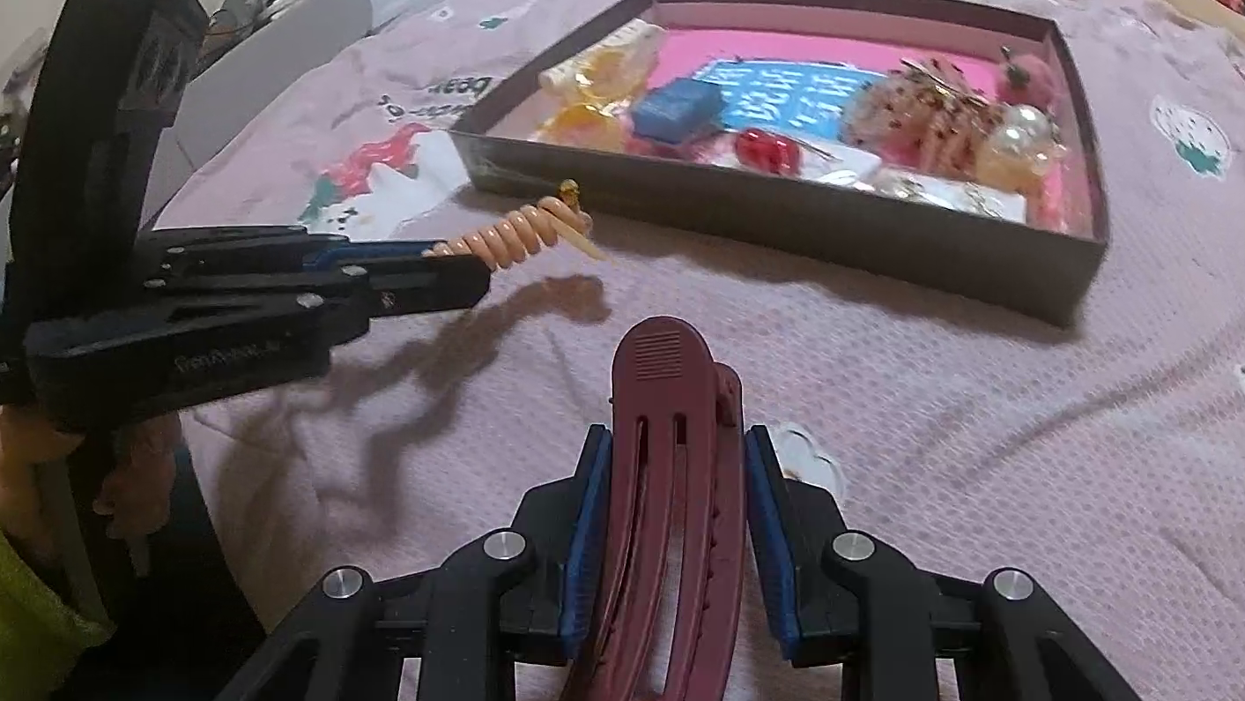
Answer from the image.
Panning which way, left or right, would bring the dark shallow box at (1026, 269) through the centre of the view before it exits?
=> right
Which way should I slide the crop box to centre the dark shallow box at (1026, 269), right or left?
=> right
